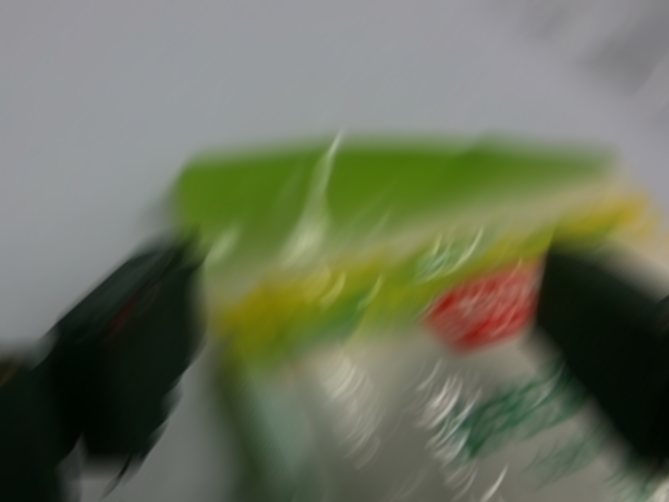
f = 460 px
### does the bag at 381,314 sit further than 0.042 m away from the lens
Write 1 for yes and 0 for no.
1

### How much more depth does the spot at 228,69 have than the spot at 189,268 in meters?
0.087 m

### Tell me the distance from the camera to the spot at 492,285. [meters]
0.121 m

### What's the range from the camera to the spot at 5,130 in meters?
0.141 m

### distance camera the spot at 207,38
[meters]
0.183 m

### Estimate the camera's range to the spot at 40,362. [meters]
0.062 m

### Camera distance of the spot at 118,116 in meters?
0.153 m

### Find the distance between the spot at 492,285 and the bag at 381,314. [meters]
0.035 m

